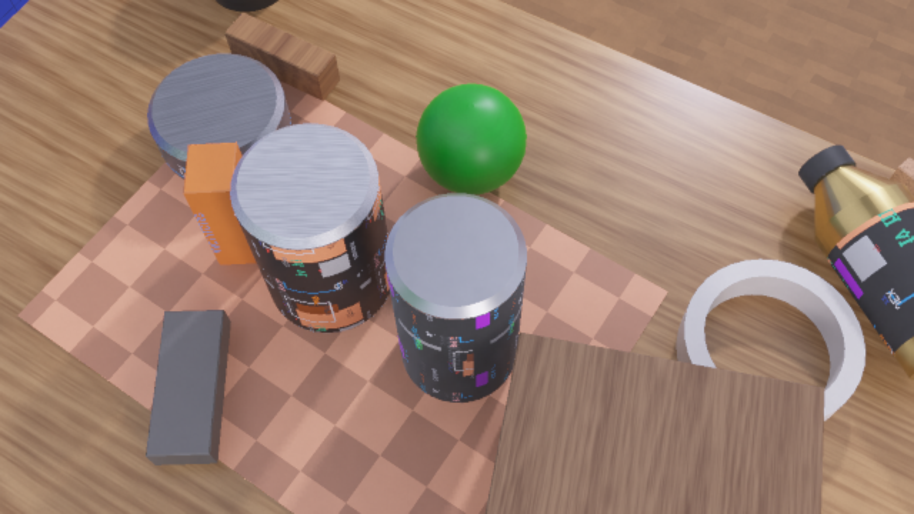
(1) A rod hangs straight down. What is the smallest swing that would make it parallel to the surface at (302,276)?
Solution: 0 deg
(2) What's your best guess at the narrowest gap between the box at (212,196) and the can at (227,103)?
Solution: 2.1 centimetres
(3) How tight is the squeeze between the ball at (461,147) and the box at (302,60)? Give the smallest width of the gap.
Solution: 7.9 centimetres
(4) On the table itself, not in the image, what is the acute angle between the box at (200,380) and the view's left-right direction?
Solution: 89 deg
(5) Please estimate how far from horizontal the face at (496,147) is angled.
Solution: 50 deg
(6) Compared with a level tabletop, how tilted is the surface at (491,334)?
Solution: 90 deg
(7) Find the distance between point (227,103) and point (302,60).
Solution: 5.8 centimetres
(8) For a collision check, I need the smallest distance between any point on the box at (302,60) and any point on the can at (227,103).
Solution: 1.1 centimetres
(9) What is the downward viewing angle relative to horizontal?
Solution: 62 deg
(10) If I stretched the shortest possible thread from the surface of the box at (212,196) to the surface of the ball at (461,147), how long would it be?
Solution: 9.9 centimetres
